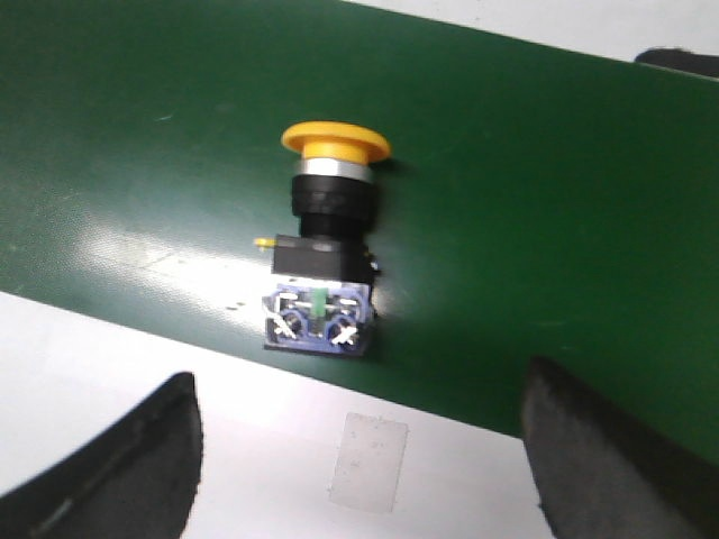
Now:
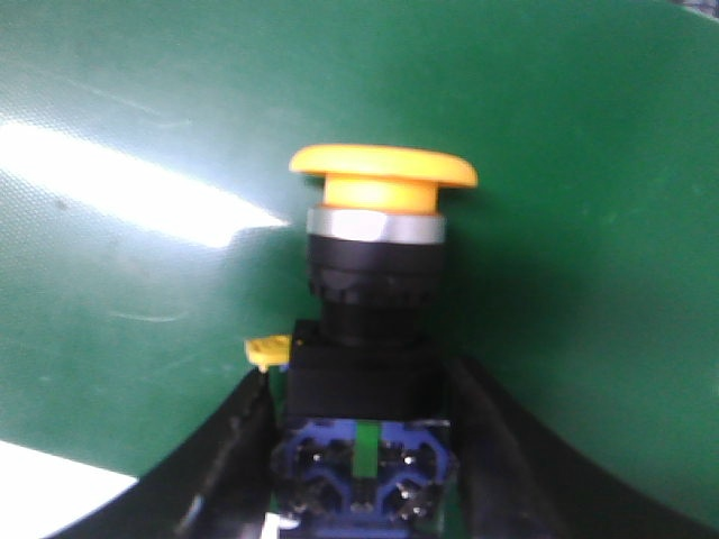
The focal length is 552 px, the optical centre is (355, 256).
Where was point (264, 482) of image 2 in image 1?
on the gripper
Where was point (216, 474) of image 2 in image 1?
on the gripper
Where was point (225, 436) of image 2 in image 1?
on the gripper
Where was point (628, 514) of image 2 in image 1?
on the gripper
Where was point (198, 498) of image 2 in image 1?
on the gripper
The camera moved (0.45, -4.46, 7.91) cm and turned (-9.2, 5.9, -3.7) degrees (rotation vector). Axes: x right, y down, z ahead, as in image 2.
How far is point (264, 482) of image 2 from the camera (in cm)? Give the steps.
Same point in image 1: it moves with the camera, so can't triangulate
Estimated depth ~ 9.9 cm
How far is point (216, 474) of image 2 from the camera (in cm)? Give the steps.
Same point in image 1: it moves with the camera, so can't triangulate
Estimated depth ~ 7.5 cm
